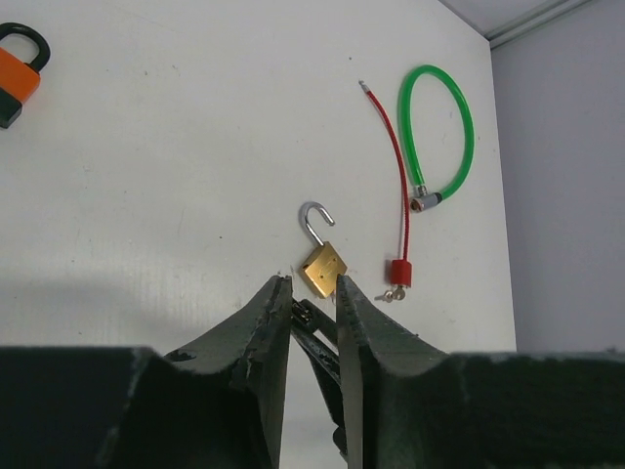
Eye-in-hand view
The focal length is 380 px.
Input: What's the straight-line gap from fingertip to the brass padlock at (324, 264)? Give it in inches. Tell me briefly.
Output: Around 10 inches to the brass padlock at (324, 264).
